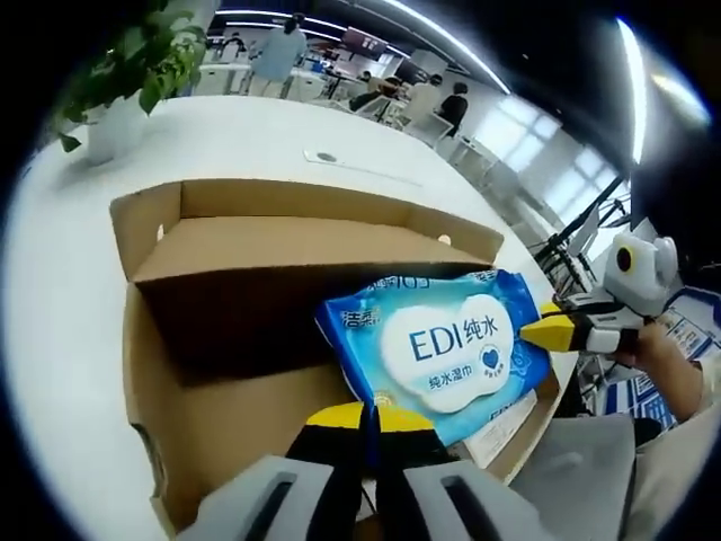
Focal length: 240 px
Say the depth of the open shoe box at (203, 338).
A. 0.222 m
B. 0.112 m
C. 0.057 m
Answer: B
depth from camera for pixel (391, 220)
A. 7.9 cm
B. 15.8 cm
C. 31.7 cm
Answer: C
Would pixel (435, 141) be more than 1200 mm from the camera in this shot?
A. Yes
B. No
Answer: A
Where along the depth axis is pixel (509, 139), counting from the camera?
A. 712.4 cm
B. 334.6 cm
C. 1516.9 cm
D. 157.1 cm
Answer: B
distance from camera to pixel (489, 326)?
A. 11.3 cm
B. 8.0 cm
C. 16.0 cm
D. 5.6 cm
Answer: C
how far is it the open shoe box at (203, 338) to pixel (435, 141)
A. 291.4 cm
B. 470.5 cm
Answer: A
